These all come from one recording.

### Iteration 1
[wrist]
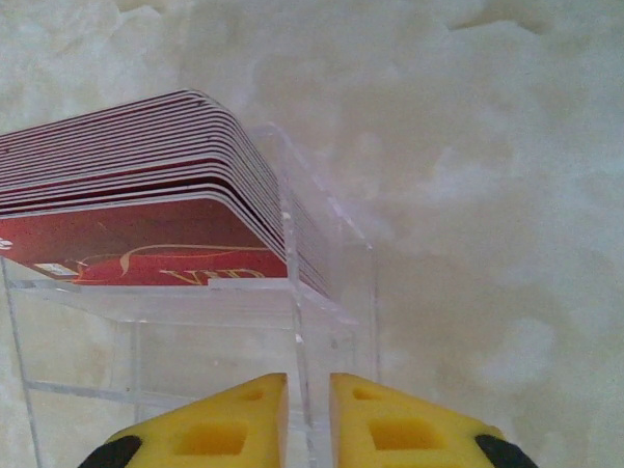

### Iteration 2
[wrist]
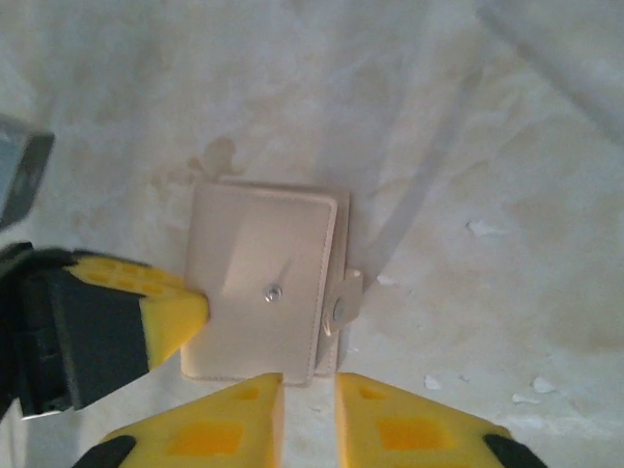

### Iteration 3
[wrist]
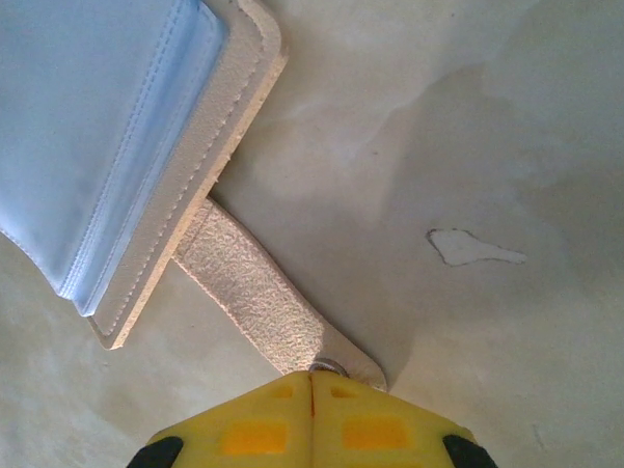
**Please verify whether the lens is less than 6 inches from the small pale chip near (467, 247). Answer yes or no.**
yes

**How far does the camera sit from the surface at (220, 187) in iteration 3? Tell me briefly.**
Roughly 3.8 inches.

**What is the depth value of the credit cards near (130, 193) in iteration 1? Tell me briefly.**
Estimated at 3.0 inches.

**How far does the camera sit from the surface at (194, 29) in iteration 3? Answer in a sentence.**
I'd estimate 3.2 inches.

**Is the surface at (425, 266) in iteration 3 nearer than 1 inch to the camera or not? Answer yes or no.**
no

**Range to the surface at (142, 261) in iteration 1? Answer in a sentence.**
I'd say 3.9 inches.

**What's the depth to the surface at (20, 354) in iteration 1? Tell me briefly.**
Approximately 8.1 inches.

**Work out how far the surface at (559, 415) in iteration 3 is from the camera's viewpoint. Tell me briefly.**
2.9 inches.

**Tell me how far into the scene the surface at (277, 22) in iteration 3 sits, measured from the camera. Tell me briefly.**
Roughly 3.1 inches from the viewpoint.

